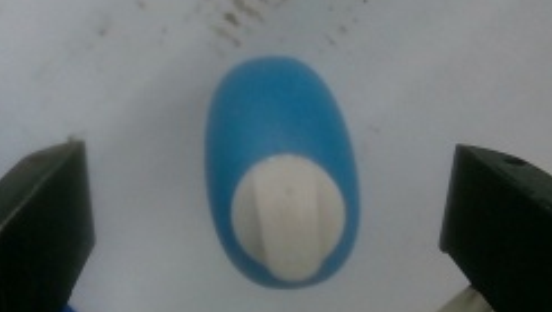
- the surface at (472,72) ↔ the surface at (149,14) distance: 8.4 inches
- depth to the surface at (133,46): 12.5 inches
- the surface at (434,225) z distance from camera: 13.3 inches
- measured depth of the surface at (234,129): 6.5 inches
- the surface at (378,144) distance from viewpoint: 13.0 inches
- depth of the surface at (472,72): 12.9 inches
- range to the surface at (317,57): 12.7 inches
